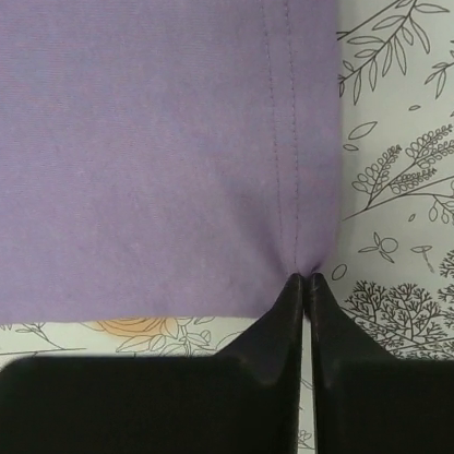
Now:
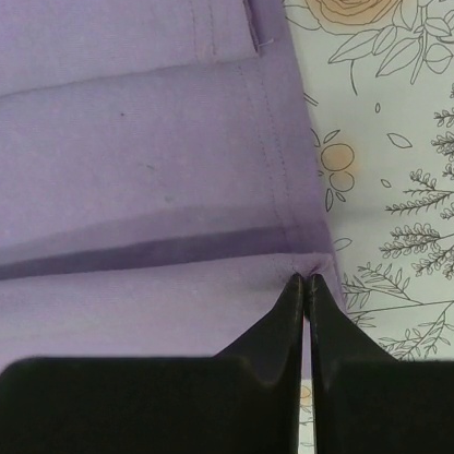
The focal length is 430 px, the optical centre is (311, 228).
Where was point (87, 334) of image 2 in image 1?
out of view
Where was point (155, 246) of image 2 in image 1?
out of view
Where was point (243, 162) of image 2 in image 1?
out of view
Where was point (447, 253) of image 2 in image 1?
out of view
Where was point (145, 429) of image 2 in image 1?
on the gripper
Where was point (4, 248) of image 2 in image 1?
out of view
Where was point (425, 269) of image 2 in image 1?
out of view
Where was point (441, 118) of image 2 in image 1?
out of view
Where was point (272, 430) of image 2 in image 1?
on the gripper
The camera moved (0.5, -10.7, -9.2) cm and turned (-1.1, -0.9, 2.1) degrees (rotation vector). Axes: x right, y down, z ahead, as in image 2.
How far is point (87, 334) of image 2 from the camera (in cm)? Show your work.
Match in image 1: out of view, so can't triangulate
Depth ≈ 20.1 cm
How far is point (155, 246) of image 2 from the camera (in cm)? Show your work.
Match in image 1: out of view, so can't triangulate
Depth ≈ 19.2 cm
